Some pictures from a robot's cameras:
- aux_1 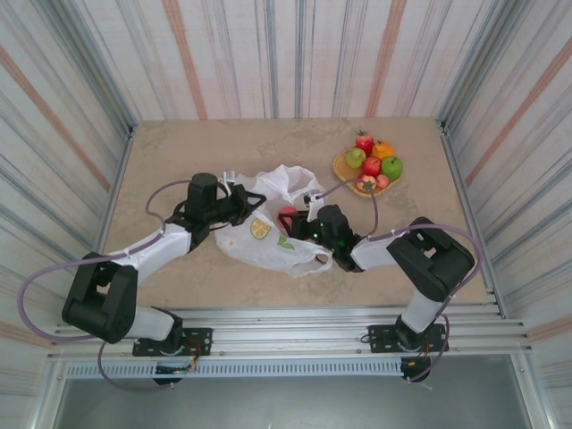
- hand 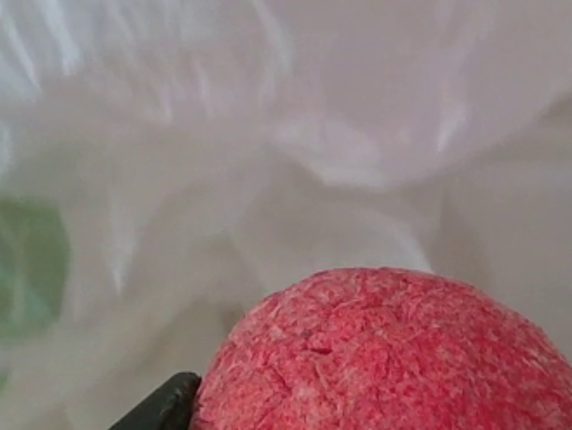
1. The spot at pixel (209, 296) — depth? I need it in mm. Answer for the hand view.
302 millimeters.
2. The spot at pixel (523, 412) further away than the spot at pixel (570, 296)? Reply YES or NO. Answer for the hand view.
NO.
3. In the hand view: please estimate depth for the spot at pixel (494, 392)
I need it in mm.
75 millimeters.
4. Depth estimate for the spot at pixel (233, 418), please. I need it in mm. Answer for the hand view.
83 millimeters.
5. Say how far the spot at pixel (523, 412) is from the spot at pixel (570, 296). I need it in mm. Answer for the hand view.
132 millimeters.
